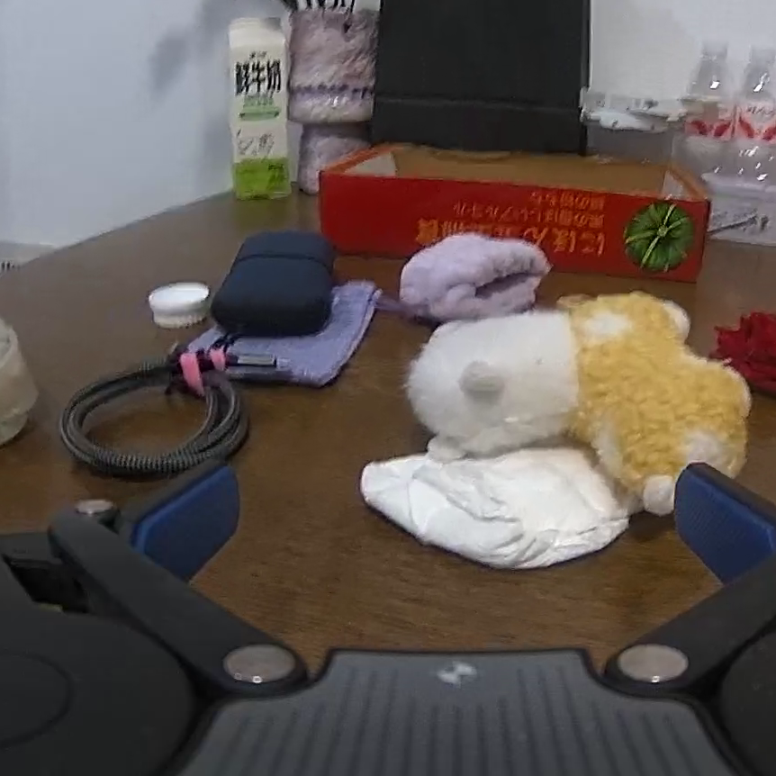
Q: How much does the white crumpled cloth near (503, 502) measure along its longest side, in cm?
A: 9.6
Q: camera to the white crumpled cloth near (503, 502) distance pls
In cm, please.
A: 22.4
